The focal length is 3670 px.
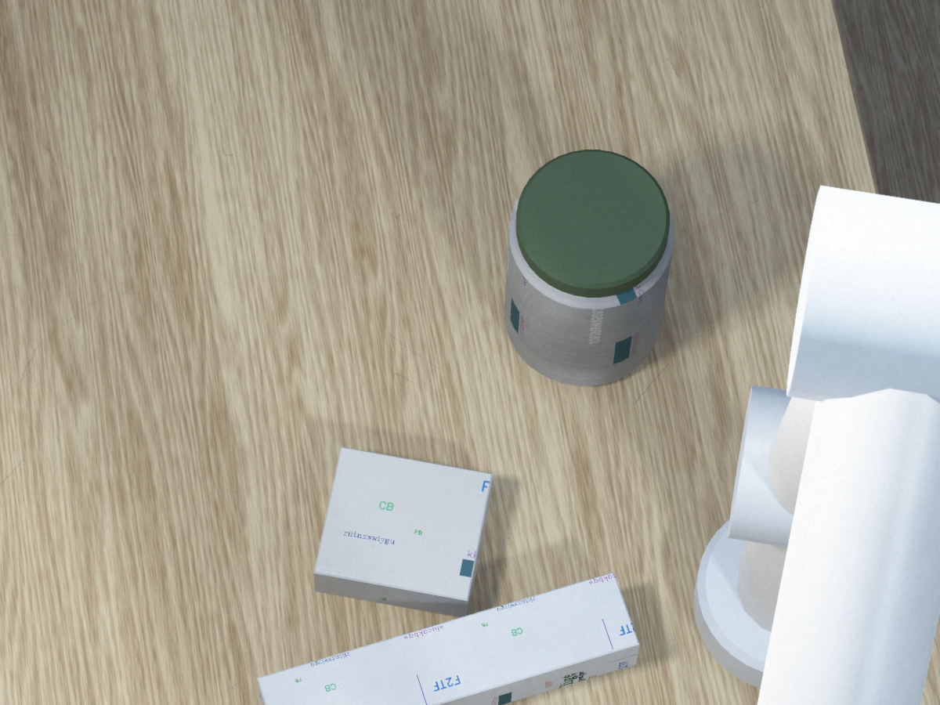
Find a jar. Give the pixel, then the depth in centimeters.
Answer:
[587,267], 186.4 centimeters

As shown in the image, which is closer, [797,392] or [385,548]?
[797,392]

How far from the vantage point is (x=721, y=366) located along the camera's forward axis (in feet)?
6.51

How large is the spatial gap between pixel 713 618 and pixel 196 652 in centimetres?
27.0

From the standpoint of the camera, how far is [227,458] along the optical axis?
196.0 cm

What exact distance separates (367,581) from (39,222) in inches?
11.23

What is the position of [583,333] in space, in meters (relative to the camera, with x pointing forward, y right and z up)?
(1.906, 0.059, 0.010)

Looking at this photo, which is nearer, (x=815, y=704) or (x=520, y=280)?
(x=815, y=704)

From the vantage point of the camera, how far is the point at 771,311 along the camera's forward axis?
6.554 feet

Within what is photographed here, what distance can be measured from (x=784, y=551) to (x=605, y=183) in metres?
0.23

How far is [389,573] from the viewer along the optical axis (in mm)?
1904

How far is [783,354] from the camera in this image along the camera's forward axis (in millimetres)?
1988

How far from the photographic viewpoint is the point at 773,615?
1867 mm

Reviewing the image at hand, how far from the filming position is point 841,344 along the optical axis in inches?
48.98

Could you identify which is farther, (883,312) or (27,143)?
(27,143)

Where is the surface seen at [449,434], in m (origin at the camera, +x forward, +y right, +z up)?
(1.967, -0.011, -0.044)

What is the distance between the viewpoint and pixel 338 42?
2.06m

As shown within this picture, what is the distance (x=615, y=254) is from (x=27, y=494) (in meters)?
0.34
